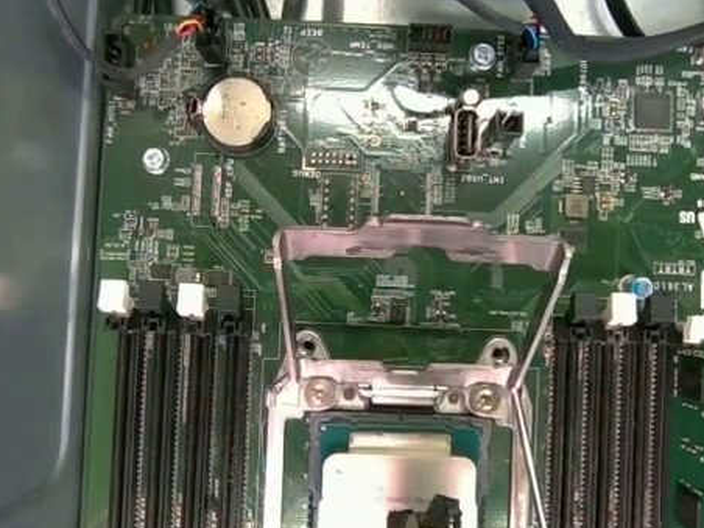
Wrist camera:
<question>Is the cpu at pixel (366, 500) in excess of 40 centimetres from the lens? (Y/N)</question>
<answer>N</answer>
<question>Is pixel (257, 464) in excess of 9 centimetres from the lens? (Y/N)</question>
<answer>Y</answer>
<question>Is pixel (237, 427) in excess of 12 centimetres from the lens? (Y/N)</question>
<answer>Y</answer>
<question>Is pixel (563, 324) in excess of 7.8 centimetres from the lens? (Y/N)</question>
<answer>Y</answer>
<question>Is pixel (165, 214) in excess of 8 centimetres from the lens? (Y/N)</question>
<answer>Y</answer>
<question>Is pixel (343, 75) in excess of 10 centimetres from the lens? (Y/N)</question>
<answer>Y</answer>
